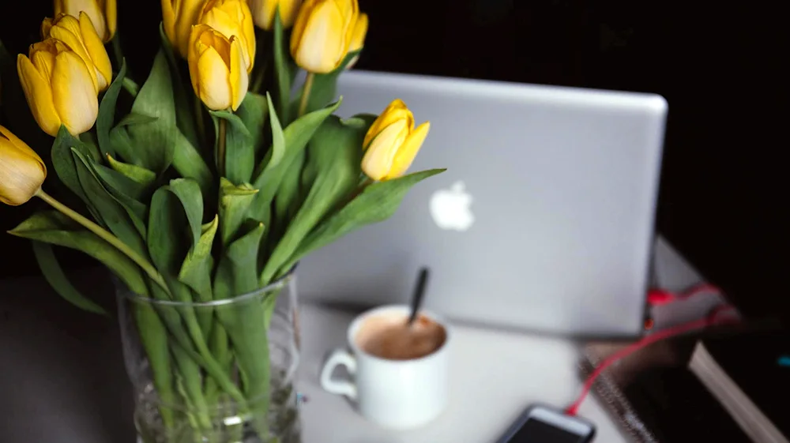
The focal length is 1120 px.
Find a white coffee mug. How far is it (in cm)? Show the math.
Position in the image: (392, 379)
Endpoints: (325, 362), (447, 393)
Apparent span = √((447 - 325)² + (393 - 362)²) = 126 px
True span ≈ 9.9 cm
Depth = focal length · true span / apparent span = 1120 · 9.9 / 126 = 88.0 cm
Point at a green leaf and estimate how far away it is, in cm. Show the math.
Position in the image: (324, 189)
Endpoints: (264, 284), (352, 128)
Apparent span = √((352 - 264)² + (284 - 128)²) = 179 px
True span ≈ 12.2 cm
Depth = focal length · true span / apparent span = 1120 · 12.2 / 179 = 76.3 cm
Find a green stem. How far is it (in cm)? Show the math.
Position in the image: (105, 237)
Endpoints: (39, 189), (168, 289)
Apparent span = √((168 - 39)² + (289 - 189)²) = 163 px
True span ≈ 10.5 cm
Depth = focal length · true span / apparent span = 1120 · 10.5 / 163 = 72.1 cm
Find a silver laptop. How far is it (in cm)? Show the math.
Position in the image: (510, 207)
Endpoints: (302, 264), (656, 191)
Apparent span = √((656 - 302)² + (264 - 191)²) = 361 px
True span ≈ 29.8 cm
Depth = focal length · true span / apparent span = 1120 · 29.8 / 361 = 92.5 cm
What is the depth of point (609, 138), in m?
0.879
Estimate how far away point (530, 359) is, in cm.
97.6
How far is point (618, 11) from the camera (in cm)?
112.8
